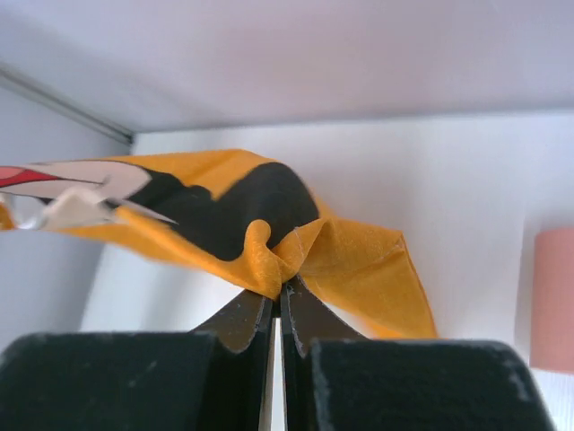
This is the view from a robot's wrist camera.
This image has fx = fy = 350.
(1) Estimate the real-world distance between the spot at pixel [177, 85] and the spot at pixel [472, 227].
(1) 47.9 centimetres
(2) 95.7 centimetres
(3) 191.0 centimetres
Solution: 1
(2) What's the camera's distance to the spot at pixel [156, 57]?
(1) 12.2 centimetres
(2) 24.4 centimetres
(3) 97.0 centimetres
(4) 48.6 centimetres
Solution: 4
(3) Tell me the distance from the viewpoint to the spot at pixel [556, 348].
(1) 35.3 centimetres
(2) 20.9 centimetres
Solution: 1
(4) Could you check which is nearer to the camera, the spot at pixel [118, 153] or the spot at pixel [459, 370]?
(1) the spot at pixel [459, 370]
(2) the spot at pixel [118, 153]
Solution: 1
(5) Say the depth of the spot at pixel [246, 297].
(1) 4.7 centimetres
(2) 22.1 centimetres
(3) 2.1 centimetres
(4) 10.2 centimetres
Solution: 4
